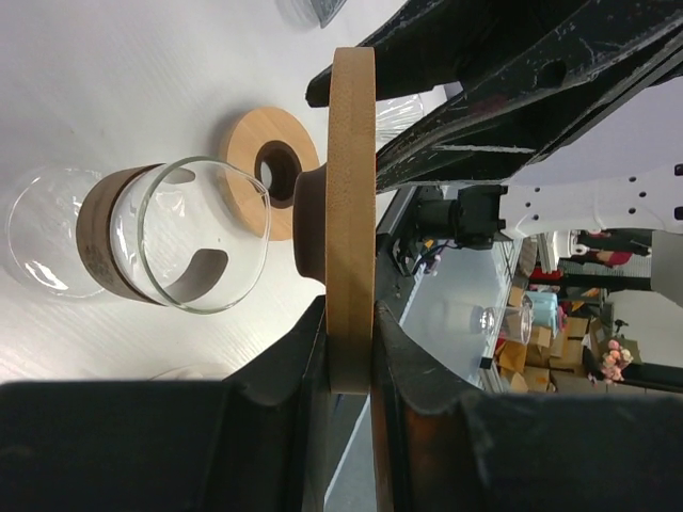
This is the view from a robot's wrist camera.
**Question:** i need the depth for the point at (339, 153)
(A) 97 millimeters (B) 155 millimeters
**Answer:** A

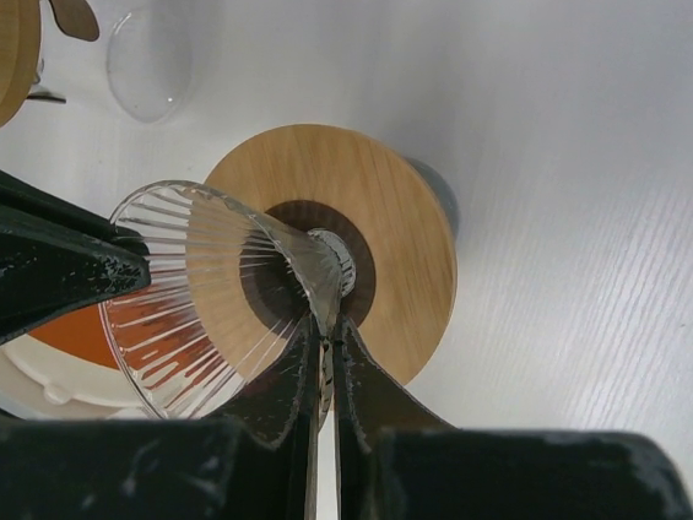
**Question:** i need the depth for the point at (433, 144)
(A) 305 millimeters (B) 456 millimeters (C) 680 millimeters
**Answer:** A

